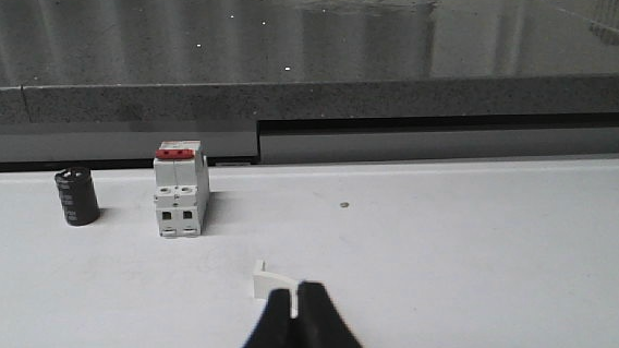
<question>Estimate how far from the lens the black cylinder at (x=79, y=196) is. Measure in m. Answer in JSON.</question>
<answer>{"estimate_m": 0.475}</answer>
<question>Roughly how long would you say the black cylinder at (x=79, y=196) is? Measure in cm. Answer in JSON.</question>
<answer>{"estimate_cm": 5.4}</answer>
